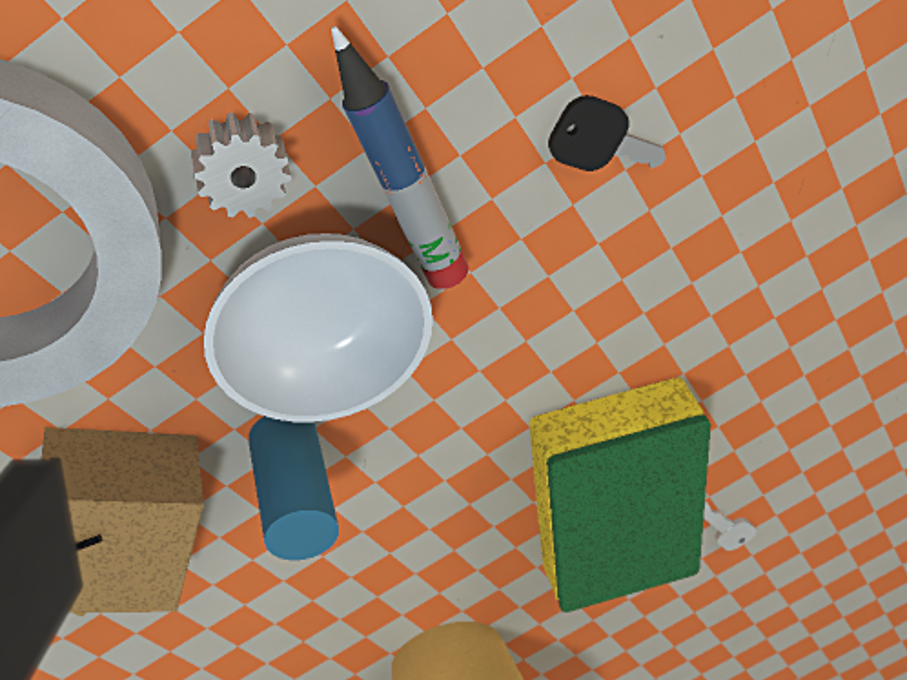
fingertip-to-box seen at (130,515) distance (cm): 29.9
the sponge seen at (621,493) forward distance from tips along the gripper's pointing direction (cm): 30.6
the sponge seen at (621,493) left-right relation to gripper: right
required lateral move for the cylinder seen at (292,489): left
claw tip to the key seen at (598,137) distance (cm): 27.6
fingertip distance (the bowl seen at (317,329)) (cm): 28.6
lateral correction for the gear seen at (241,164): left
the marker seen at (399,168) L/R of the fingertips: left
